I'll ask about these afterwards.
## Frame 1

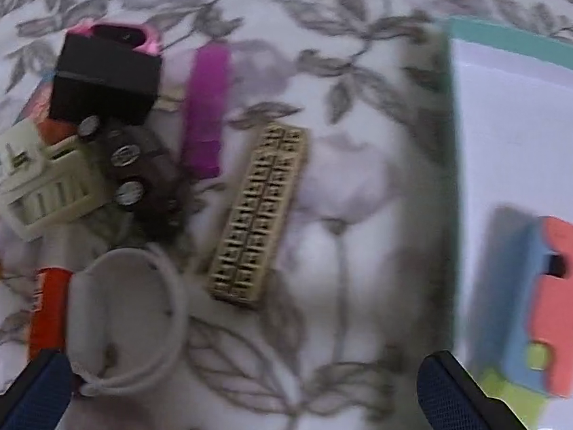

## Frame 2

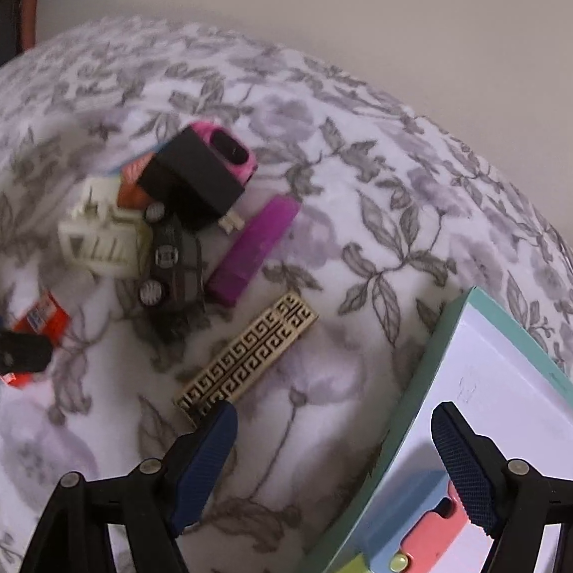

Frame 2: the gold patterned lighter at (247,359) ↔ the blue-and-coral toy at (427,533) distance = 0.12 m
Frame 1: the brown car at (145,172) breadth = 0.03 m
